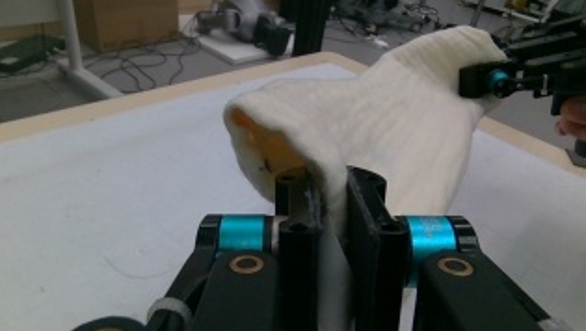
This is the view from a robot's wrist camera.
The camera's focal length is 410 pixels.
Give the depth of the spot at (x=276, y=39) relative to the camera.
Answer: approximately 251.0 cm
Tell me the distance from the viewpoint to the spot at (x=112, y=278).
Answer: approximately 27.2 cm
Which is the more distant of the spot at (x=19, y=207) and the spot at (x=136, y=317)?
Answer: the spot at (x=19, y=207)
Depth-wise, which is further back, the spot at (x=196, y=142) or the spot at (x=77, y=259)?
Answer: the spot at (x=196, y=142)
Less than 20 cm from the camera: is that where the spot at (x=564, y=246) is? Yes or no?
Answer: no
